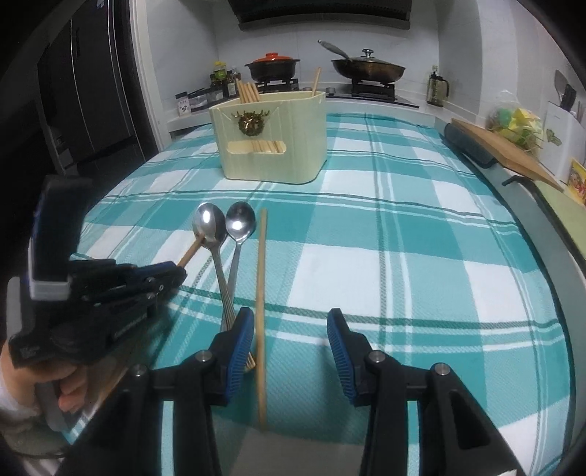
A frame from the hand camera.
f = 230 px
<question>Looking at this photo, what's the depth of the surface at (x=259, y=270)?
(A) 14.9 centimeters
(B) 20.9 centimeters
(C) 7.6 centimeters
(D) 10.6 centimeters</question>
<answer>B</answer>
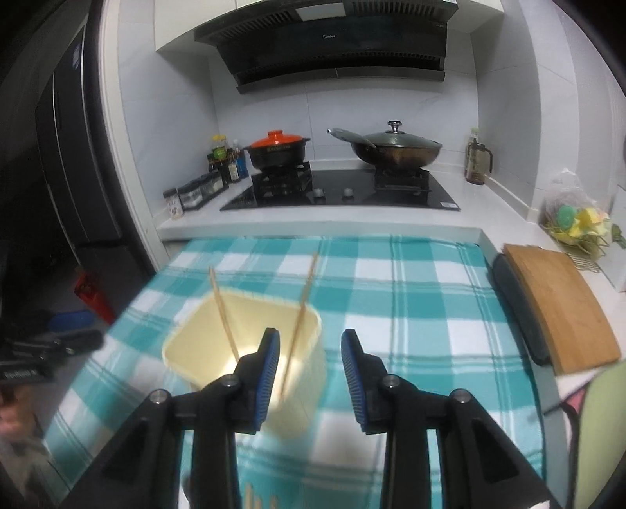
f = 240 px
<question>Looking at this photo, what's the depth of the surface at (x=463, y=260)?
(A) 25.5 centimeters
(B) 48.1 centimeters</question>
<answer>B</answer>
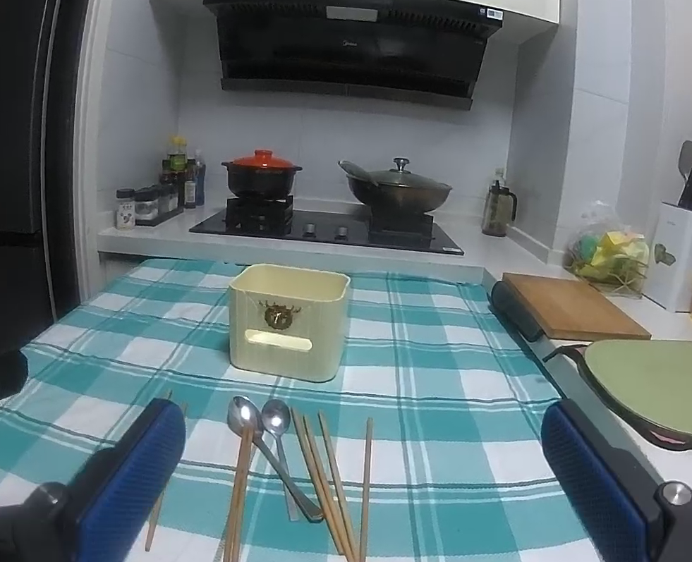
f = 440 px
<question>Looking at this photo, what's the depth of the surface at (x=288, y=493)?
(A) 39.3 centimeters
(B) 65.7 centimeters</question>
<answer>A</answer>
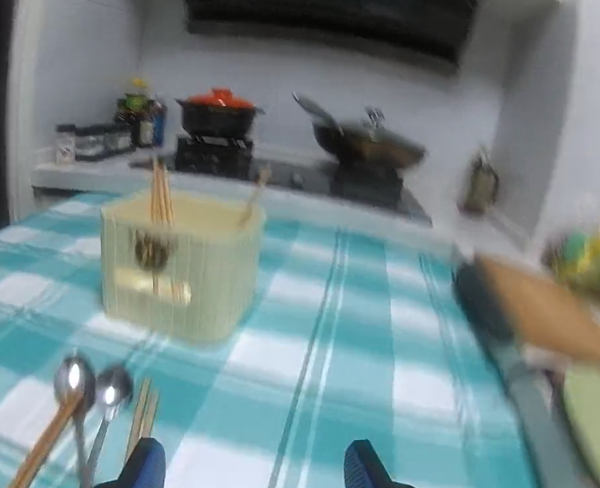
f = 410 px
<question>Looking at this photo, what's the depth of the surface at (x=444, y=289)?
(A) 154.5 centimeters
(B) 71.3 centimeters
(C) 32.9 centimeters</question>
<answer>B</answer>
